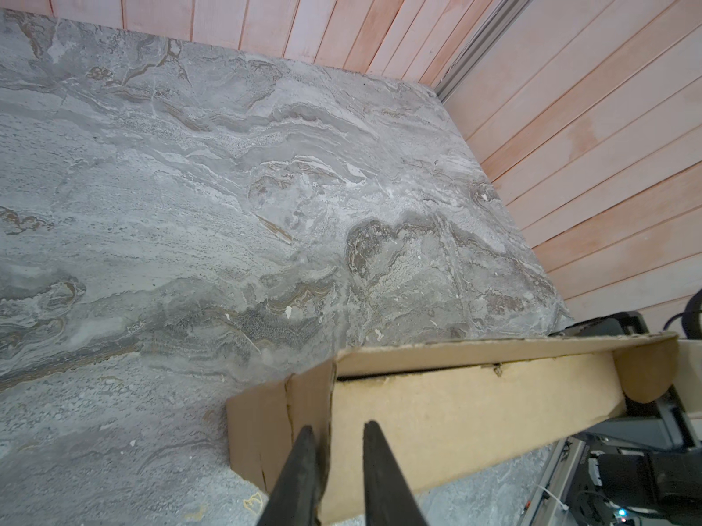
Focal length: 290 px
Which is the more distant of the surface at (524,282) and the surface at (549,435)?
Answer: surface at (524,282)
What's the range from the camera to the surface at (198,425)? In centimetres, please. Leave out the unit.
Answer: 23.1
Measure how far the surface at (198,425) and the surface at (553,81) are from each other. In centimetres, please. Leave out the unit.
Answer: 85.4
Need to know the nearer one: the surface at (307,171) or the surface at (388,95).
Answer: surface at (307,171)
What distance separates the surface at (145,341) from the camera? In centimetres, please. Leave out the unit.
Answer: 23.5
